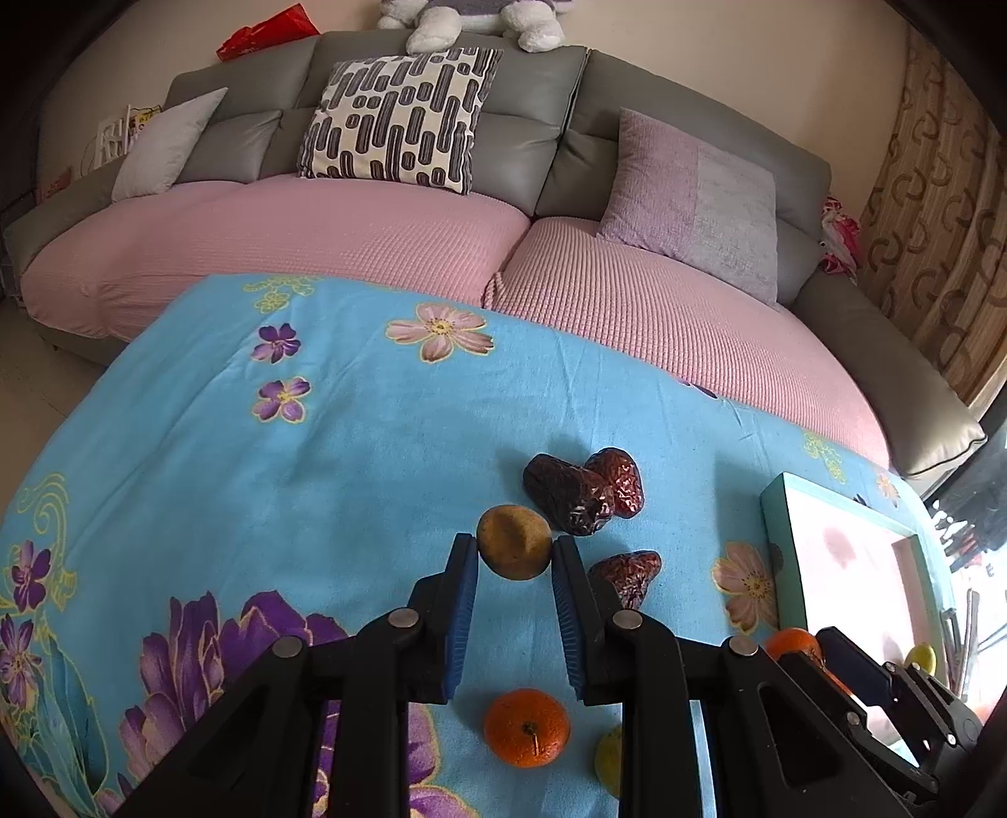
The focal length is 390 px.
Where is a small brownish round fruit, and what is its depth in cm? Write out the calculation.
Location: (511, 535)
Edge pixels: (514, 505), (514, 579)
Size in the image = 579 - 505 = 74 px
True size ≈ 2.4 cm
Distance = focal length × true size / size in the image = 390 × 2.4 / 74 = 12.6 cm
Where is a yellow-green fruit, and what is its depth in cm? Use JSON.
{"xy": [610, 748], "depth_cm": 12.2}
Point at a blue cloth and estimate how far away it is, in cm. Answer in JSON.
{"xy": [204, 509], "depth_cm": 16.0}
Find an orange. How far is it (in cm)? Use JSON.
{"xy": [526, 725], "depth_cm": 12.1}
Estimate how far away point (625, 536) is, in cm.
22.2
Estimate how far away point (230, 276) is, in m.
0.302
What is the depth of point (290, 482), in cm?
19.0
